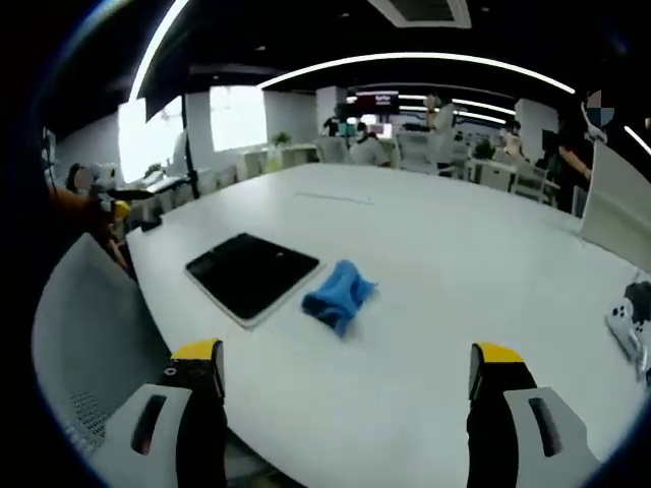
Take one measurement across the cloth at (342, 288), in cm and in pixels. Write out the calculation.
Physical size ≈ 8.0 cm
Edge pixels: (321, 321), (356, 269)
Apparent size = √((356 − 321)² + (321 − 269)²) = 63 px
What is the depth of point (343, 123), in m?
3.621
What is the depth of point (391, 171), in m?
1.055
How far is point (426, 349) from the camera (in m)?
0.202
